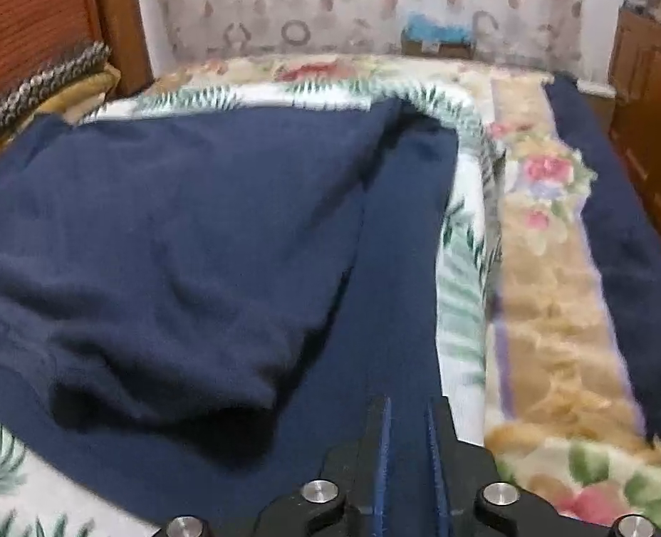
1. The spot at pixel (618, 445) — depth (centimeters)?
Approximately 36.7 cm.
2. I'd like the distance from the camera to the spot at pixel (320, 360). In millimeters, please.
Approximately 184 mm.
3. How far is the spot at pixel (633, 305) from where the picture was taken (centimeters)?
Approximately 50.7 cm.
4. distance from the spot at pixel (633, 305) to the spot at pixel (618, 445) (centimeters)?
Approximately 23.2 cm.
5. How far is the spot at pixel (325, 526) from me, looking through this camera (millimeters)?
Approximately 69 mm.
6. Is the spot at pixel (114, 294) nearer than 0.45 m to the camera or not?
Yes.
